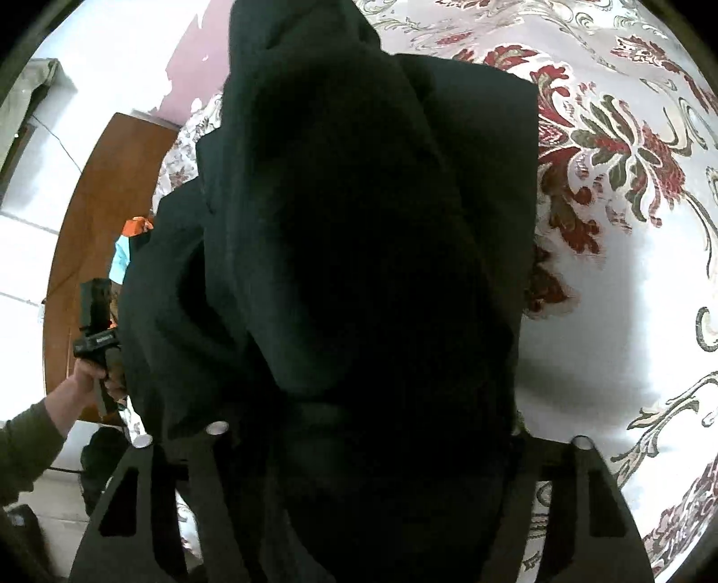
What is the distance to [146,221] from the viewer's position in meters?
0.756

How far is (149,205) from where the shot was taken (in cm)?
87.7

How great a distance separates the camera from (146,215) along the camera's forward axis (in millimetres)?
868

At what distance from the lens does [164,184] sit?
0.827 m

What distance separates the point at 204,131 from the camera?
619 millimetres

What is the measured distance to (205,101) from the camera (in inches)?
24.68

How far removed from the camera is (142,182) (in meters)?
0.839

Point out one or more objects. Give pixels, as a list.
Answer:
- floral bedcover (628, 224)
- brown wooden board (90, 224)
